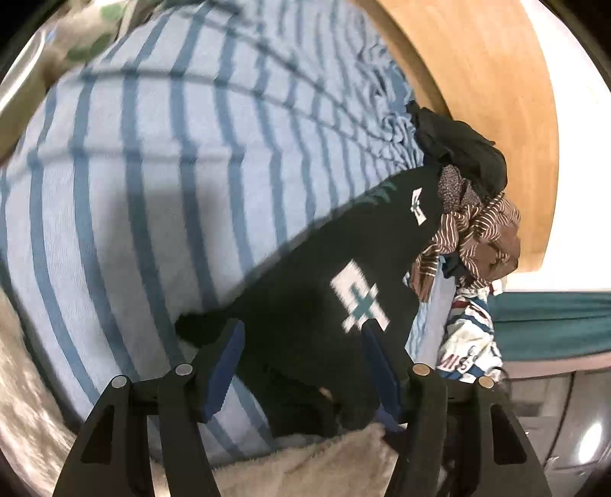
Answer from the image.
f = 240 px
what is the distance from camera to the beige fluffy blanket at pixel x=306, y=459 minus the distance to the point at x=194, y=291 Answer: ~5.1 cm
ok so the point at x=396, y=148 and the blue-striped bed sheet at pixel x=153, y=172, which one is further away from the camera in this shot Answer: the point at x=396, y=148
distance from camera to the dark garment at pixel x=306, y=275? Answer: ~18.0 cm
